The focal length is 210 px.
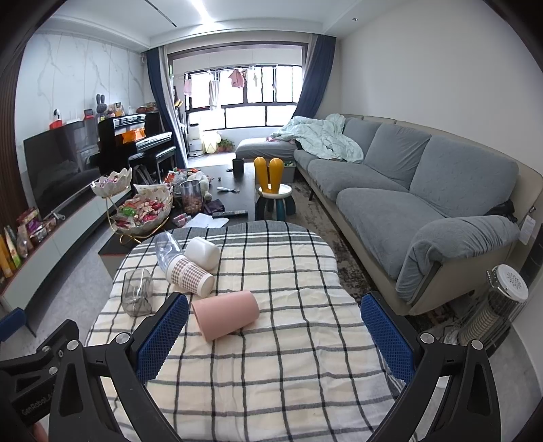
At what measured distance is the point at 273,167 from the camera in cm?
136.6

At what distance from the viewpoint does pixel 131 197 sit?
202.0 cm

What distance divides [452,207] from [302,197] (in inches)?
56.04

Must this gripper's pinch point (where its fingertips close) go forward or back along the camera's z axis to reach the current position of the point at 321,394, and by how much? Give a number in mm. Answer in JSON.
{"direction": "forward", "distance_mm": 110}

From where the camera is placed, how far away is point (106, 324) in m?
0.309

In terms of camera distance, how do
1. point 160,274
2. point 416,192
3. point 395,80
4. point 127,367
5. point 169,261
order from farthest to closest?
point 395,80
point 416,192
point 160,274
point 169,261
point 127,367

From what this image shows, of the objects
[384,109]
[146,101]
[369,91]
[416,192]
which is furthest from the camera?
[146,101]

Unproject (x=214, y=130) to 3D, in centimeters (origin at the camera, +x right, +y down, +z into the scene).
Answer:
(-136.8, -237.5, 426.5)

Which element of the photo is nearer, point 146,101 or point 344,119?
point 344,119

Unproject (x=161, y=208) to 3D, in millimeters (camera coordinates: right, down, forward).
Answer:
(-469, -107, 771)

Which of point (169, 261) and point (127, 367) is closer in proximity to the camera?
point (127, 367)

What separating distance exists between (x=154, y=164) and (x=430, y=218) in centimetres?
291.6

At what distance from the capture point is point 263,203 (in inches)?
62.58

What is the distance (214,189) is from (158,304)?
2.988 feet

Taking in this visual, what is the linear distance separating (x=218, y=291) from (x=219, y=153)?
14.525 feet

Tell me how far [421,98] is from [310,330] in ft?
6.527

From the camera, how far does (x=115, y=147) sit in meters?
1.743

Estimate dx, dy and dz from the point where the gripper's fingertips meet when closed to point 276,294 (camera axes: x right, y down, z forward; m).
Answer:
(0.004, 0.087, 0.290)

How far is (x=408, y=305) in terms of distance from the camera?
60.8 centimetres

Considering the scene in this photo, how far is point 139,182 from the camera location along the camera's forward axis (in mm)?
2078

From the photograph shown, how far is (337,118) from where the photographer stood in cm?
242.3

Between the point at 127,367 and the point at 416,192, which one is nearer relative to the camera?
the point at 127,367

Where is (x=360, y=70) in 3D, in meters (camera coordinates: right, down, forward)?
(1.172, -2.226, 2.012)

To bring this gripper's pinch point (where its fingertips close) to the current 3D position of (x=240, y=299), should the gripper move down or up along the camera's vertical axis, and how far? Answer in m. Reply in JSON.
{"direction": "down", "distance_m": 0.074}

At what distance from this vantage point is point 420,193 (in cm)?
111.6

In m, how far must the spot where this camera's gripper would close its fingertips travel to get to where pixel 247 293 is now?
0.237

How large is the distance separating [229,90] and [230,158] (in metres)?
1.721
